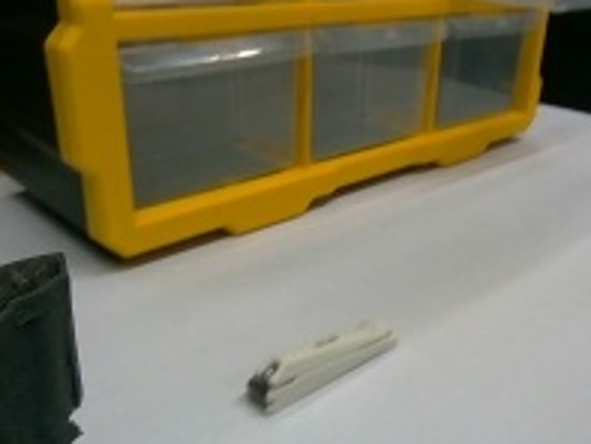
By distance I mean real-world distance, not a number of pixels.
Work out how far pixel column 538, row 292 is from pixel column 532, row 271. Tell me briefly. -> Around 0.9 inches, point to point.
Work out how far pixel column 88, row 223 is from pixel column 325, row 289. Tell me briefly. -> Around 4.7 inches, point to point.
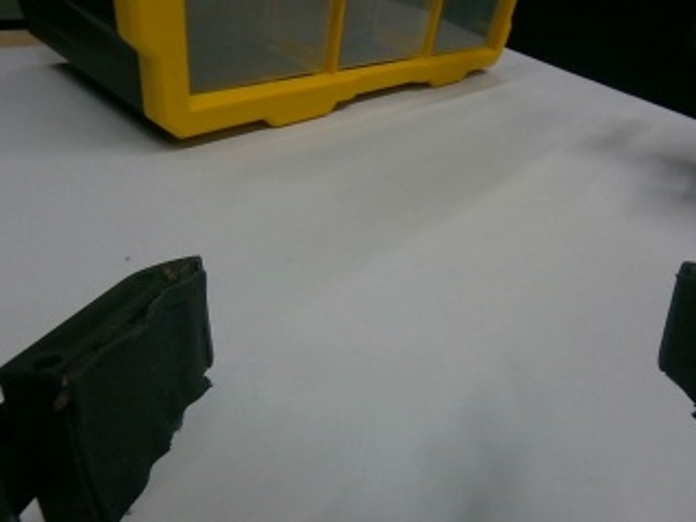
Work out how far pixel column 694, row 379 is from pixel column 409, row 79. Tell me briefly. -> Around 14.7 inches, point to point.
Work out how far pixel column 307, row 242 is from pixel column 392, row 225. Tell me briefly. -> Around 1.9 inches, point to point.
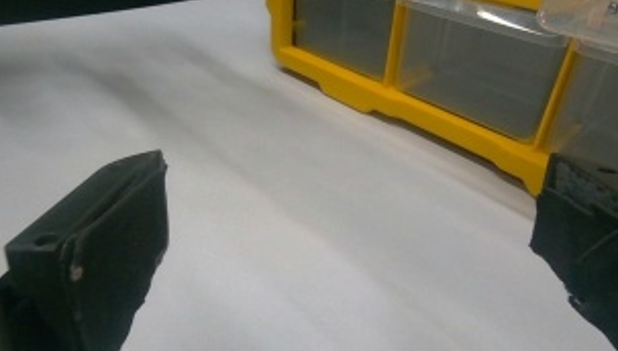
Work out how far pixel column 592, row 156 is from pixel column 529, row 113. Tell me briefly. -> Around 1.7 inches, point to point.
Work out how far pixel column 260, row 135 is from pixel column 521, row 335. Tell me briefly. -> Around 8.3 inches, point to point.
